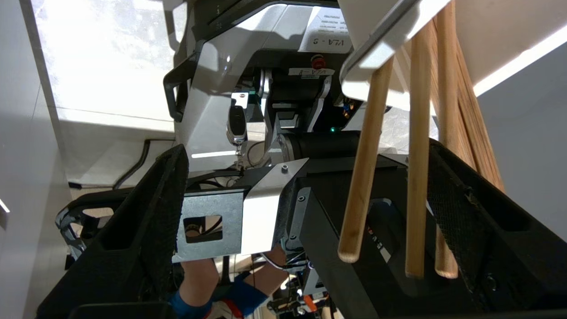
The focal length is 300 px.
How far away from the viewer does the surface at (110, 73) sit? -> approximately 84.2cm
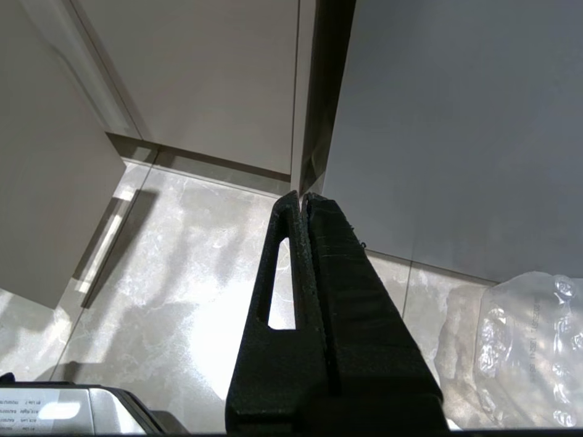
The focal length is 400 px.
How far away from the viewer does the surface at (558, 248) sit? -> approximately 60.1cm
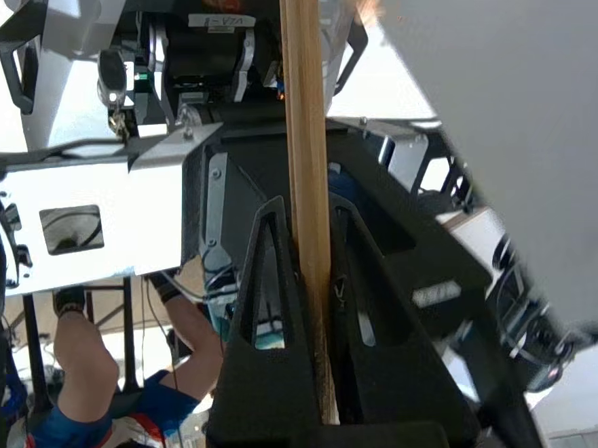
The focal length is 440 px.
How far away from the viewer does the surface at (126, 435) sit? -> approximately 136.3cm
